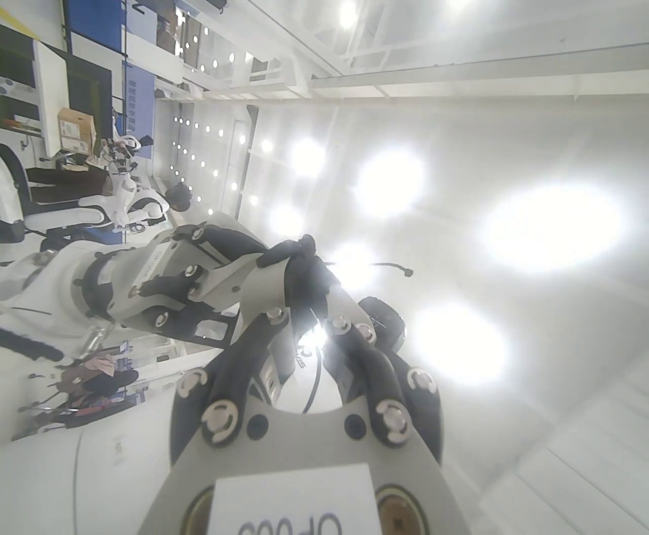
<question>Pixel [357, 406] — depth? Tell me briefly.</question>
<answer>Roughly 0.07 meters from the viewpoint.</answer>
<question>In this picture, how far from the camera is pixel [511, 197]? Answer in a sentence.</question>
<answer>It's roughly 1.89 meters from the lens.</answer>
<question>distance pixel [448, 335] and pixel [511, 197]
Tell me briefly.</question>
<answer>Somewhere around 1.32 meters.</answer>
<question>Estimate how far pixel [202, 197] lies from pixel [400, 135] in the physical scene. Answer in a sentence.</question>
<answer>It comes to 5.85 meters.</answer>
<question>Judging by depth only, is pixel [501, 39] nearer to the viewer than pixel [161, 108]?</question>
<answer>yes</answer>
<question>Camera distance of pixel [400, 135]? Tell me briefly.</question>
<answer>Looks like 2.66 meters.</answer>
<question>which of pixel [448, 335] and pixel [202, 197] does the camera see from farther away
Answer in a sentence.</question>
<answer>I'd go with pixel [202, 197].</answer>
